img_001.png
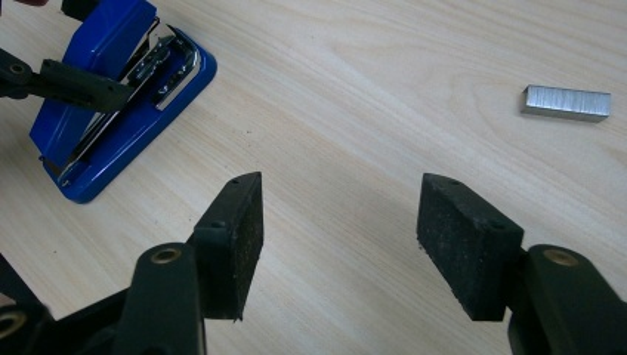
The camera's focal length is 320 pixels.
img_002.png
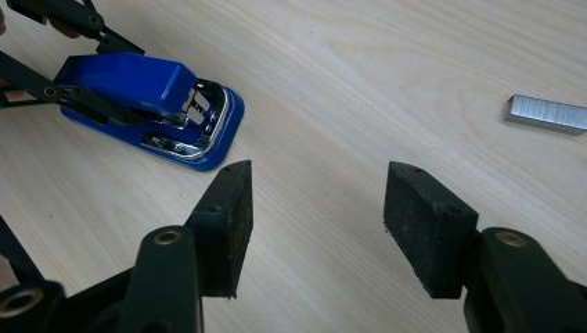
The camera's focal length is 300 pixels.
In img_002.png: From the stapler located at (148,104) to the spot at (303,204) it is 3.9 inches.
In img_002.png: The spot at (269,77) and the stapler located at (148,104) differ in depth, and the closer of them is the stapler located at (148,104).
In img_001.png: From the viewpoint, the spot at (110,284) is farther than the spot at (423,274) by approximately 1.5 inches.
